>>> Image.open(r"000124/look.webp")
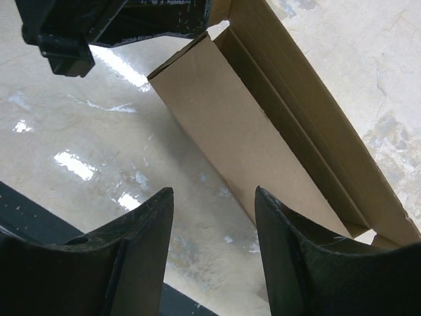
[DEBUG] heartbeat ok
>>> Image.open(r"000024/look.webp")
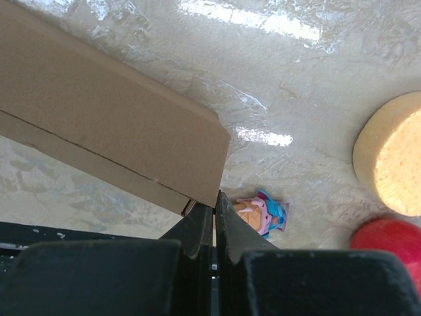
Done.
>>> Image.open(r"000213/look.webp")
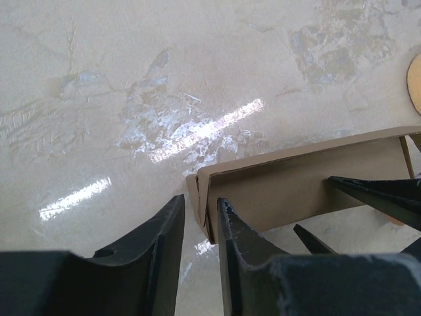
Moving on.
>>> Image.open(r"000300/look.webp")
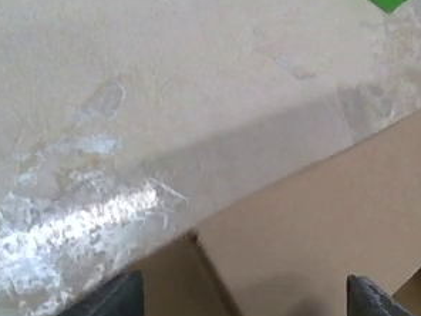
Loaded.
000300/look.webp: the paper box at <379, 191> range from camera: 189 mm.
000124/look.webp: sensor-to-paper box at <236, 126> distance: 169 mm.
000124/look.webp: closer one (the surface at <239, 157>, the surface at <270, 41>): The surface at <270, 41>.
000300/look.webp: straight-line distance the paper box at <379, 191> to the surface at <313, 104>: 155 mm.
